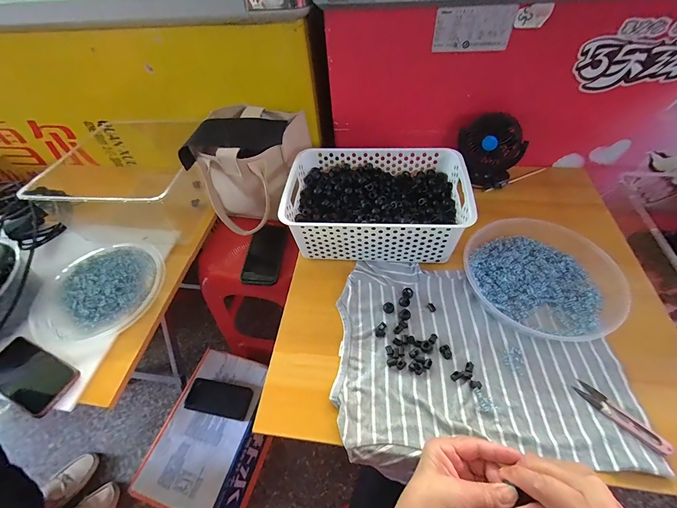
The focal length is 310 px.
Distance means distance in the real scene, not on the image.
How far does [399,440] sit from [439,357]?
0.125 m

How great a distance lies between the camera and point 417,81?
1.987 feet

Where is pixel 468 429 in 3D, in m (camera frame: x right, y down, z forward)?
(0.163, 0.222, 0.385)

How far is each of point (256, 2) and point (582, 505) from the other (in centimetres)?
77.5

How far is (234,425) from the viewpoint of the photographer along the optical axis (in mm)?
727

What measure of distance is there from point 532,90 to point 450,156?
273mm

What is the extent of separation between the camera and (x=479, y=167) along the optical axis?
66.7 cm

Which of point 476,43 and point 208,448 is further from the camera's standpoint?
point 208,448

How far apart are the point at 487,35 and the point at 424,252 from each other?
0.389 metres

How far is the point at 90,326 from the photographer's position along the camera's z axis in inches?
21.66

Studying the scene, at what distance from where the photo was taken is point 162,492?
653 millimetres

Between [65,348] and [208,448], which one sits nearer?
[65,348]

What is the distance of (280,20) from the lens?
1.824ft

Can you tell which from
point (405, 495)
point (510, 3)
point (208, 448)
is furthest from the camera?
point (208, 448)

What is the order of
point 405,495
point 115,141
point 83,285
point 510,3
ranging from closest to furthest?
point 405,495 < point 510,3 < point 83,285 < point 115,141

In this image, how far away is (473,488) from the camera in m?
0.284

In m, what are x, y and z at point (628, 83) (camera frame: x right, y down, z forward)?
(0.538, -0.315, 0.565)

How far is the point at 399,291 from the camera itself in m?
0.513

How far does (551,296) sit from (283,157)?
1.720ft

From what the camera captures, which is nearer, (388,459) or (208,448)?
(388,459)

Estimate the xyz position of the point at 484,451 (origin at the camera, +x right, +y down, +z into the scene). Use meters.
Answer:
(0.149, 0.202, 0.313)

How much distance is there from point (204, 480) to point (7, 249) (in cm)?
59.9

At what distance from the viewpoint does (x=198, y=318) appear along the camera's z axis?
42.86 inches
